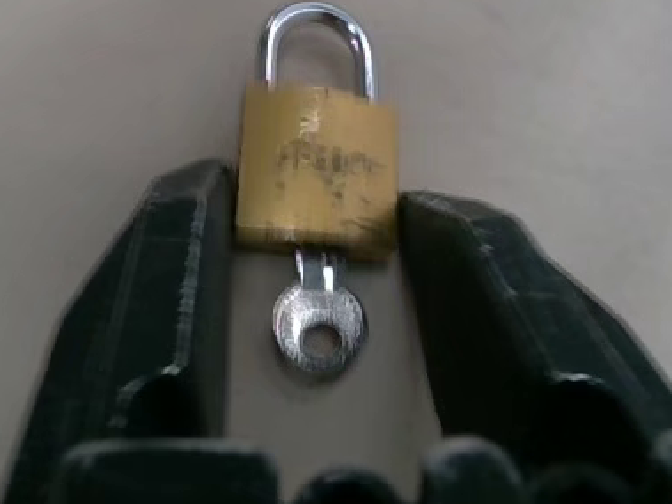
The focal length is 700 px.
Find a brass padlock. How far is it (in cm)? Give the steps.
Pixel: (316, 144)
Edges: (243, 124), (396, 134)
Span in pixels = sqrt((396 - 243)**2 + (134 - 124)**2) = 153 px
Real span ~ 2.3 cm
Distance from the camera = focal length * real span / span in pixels = 700 * 2.3 / 153 = 10.5 cm
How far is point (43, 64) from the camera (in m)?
0.106
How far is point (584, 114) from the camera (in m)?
0.117
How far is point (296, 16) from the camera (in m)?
0.111
